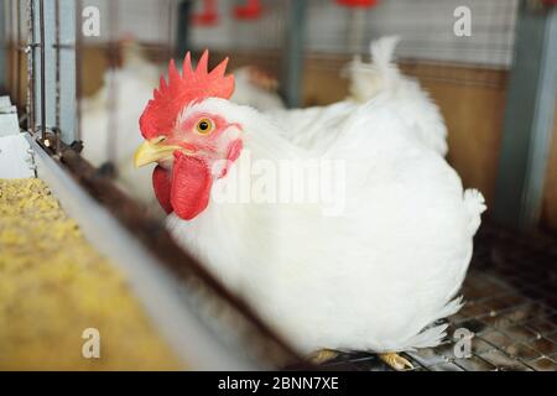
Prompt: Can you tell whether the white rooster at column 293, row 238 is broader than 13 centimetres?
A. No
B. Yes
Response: B. Yes

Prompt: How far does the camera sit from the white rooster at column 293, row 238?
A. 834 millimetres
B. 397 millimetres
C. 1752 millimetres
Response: A. 834 millimetres

